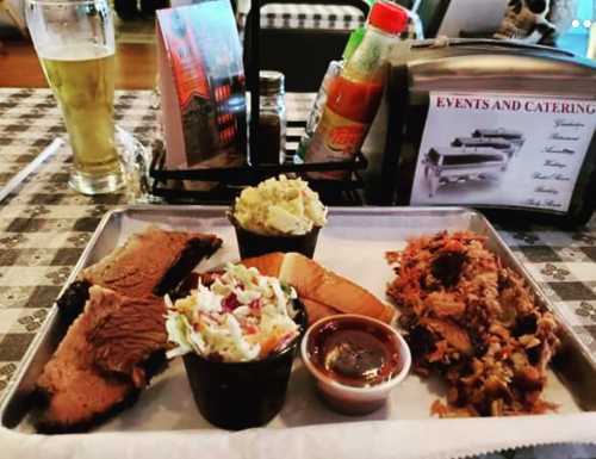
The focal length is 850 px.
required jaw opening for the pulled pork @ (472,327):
93 mm
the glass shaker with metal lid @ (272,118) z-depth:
742 mm
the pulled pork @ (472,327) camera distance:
582 mm
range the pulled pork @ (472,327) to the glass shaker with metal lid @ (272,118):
269 mm
